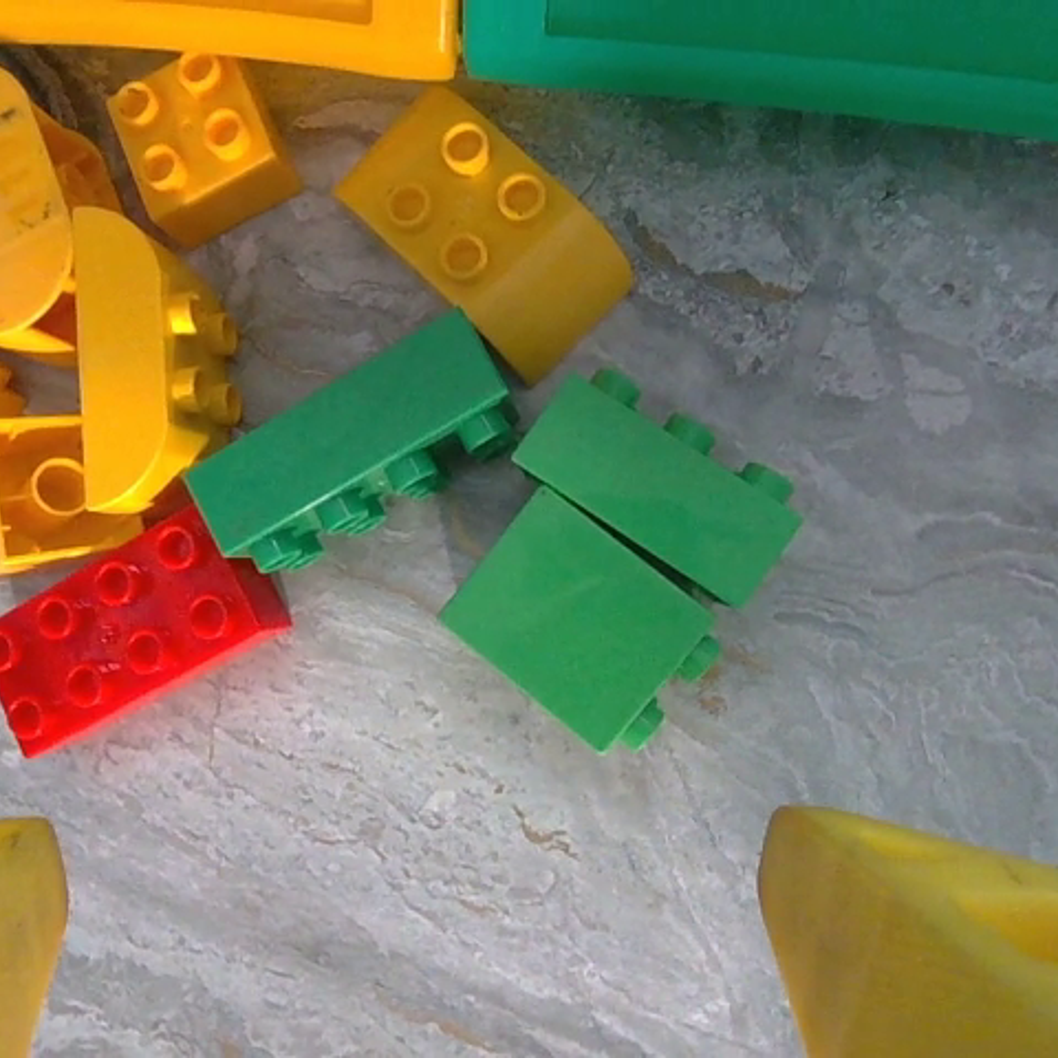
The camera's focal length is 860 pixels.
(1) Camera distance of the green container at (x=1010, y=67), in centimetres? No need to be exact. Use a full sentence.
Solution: The depth of the green container at (x=1010, y=67) is 14 cm.
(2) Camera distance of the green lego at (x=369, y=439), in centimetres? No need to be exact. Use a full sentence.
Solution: The depth of the green lego at (x=369, y=439) is 16 cm.
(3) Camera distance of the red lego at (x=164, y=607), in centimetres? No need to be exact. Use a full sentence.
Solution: The depth of the red lego at (x=164, y=607) is 19 cm.
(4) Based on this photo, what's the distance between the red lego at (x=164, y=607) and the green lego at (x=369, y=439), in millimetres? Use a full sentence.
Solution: The actual distance between the red lego at (x=164, y=607) and the green lego at (x=369, y=439) is close to 61 mm.
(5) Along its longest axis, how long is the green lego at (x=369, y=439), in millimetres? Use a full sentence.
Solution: Lengthwise, the green lego at (x=369, y=439) comes in at around 63 mm.
